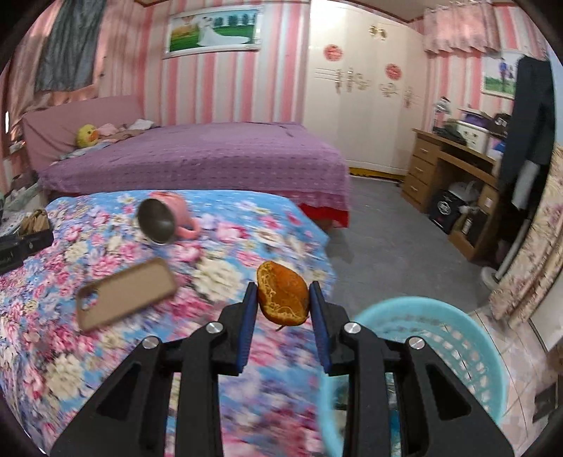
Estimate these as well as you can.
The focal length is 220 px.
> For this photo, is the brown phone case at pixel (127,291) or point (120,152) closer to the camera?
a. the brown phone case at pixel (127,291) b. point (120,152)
a
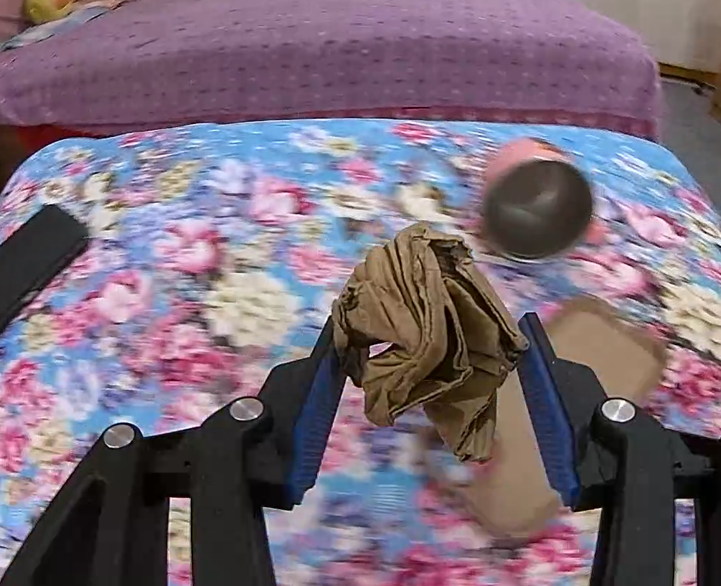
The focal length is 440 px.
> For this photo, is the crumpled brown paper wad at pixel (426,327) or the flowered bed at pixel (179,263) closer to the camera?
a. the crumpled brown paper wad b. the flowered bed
a
